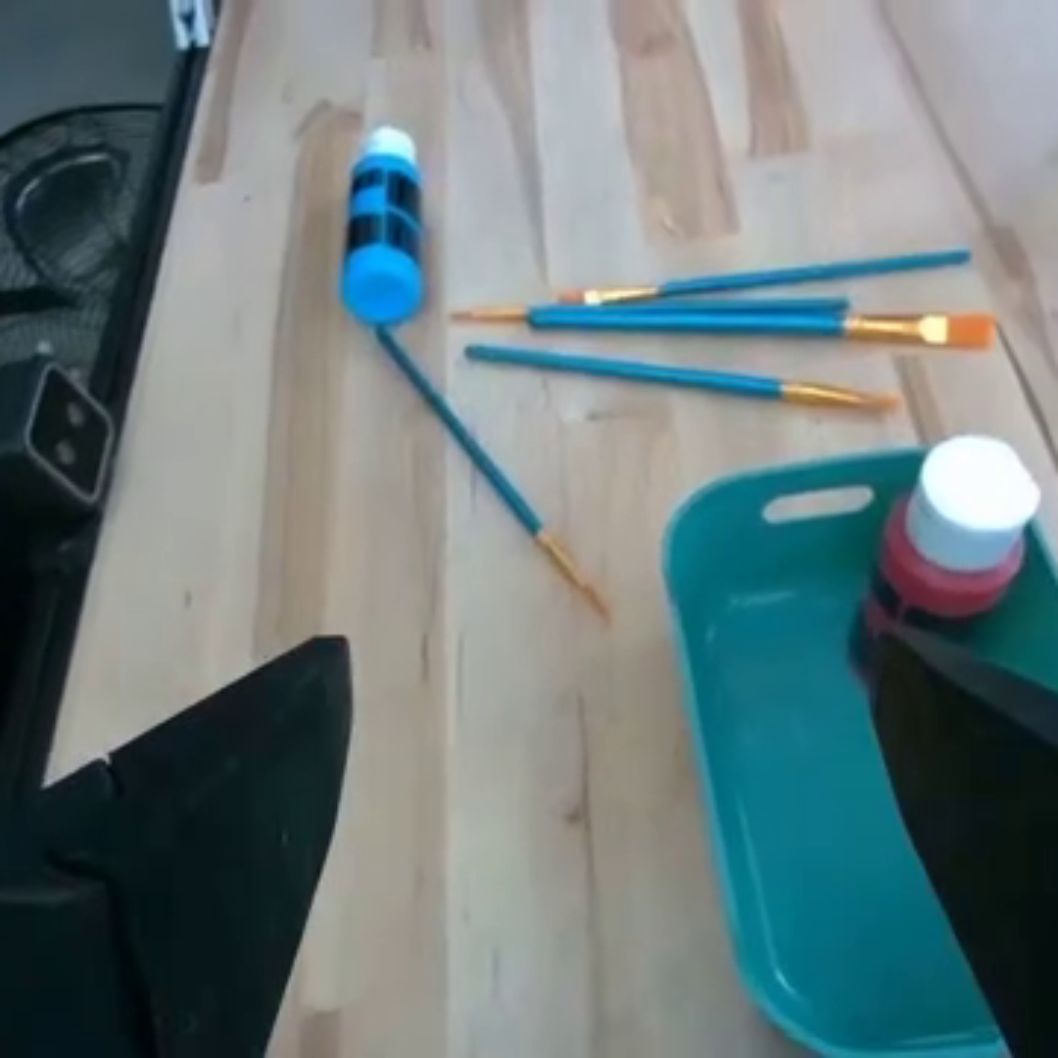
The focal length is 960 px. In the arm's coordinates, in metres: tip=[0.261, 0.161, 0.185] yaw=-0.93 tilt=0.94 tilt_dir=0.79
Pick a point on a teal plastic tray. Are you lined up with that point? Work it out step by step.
Teal plastic tray: at (853, 965)
Going straight down, the gripper lands at: (719, 952)
Error right in the image ≈ 0.036 m
Error up in the image ≈ -0.004 m
Image right, in the arm's axes = (cos(yaw), sin(yaw)) = (cos(-0.93), sin(-0.93)) = (0.598, -0.802)
Image up, in the arm's axes = (-sin(yaw), cos(yaw)) = (0.802, 0.598)
Move = error right * image right + error up * image up = 0.036 * (0.598, -0.802) + (-0.004) * (0.802, 0.598) = (0.018, -0.031) m
Target = tip + move = (0.261, 0.161) + (0.018, -0.031) = (0.279, 0.130) m
Distance to move = sqrt(0.018^2 + (-0.031)^2) = 0.036 m
Lined up (within 0.02 m)? 0.036 >= 0.02, so no
